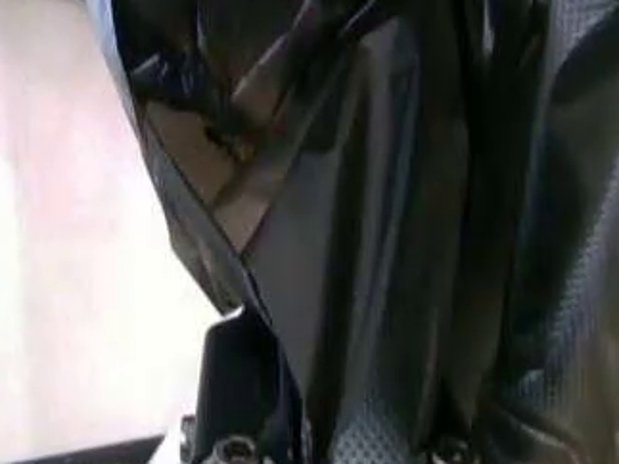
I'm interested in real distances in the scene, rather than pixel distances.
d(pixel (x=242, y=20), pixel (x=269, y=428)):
0.05 m.
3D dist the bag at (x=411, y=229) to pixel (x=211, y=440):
0.04 m.
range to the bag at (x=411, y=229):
0.10 m.
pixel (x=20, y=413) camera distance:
0.50 m.
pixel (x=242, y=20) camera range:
0.11 m.
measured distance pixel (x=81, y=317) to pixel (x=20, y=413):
0.10 m.
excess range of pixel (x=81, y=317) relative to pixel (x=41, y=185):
0.08 m.
